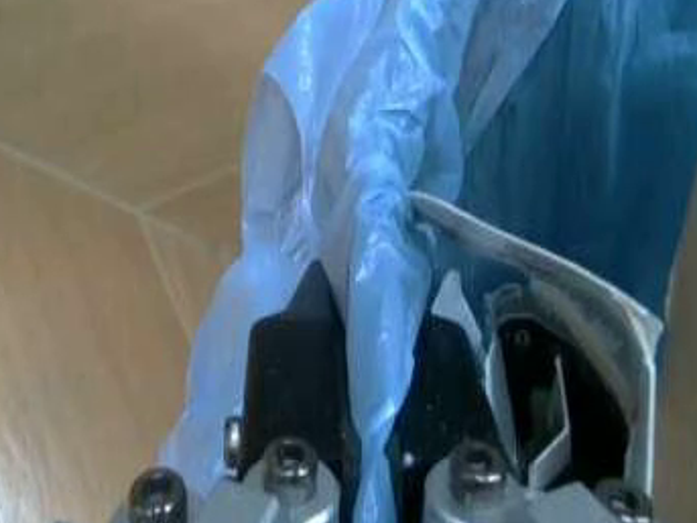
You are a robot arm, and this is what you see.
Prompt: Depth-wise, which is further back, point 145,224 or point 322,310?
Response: Point 145,224 is farther.

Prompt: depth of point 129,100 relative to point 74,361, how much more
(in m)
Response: It's 0.064 m farther away.

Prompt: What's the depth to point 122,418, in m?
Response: I'd estimate 0.307 m.

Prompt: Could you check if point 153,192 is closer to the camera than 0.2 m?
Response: No.

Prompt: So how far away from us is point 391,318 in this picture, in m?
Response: About 0.103 m.

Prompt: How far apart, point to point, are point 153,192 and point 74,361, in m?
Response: Around 0.085 m, point to point.

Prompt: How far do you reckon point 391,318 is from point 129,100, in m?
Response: Straight line: 0.309 m.

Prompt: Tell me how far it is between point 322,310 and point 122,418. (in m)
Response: The distance is about 0.227 m.

